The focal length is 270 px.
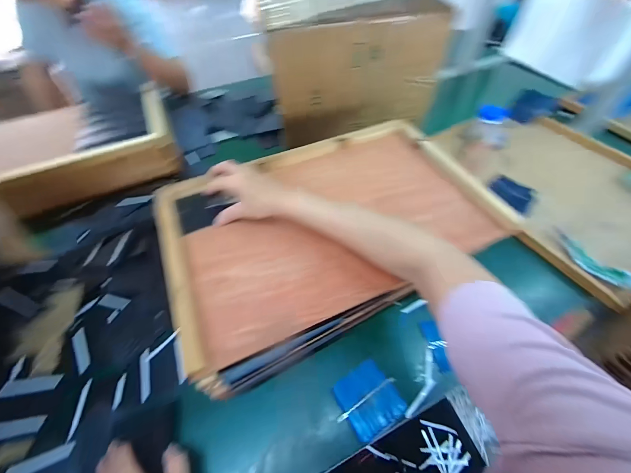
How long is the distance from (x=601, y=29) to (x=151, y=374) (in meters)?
1.350

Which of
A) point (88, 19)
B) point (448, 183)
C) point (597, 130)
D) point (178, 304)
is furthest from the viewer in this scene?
point (597, 130)

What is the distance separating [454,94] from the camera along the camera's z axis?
94.3 centimetres

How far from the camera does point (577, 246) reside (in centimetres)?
47.2

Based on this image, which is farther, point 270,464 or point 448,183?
point 448,183

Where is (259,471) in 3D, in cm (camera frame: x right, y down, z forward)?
(-6.8, 28.3, 32.1)

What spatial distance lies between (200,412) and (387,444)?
20.55 inches

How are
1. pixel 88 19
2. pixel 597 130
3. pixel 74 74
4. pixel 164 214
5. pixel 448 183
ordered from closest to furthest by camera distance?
pixel 164 214
pixel 448 183
pixel 88 19
pixel 597 130
pixel 74 74

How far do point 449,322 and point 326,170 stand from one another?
327mm

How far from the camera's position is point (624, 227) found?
0.500m

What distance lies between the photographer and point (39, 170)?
0.563 m

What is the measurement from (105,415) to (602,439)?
49.7cm

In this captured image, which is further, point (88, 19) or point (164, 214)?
point (88, 19)

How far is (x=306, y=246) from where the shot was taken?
37.7 centimetres

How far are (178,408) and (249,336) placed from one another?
146mm

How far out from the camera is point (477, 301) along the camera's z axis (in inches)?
9.26

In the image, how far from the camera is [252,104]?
90.0 cm

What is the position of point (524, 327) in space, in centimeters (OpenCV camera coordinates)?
(16.2, 7.0, 20.5)

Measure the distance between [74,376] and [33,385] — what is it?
0.047m

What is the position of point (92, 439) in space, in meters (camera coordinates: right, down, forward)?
(-0.280, 0.255, 0.333)

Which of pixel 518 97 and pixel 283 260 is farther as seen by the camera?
pixel 518 97

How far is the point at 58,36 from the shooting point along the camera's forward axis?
732 millimetres

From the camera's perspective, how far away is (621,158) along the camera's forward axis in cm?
62.3
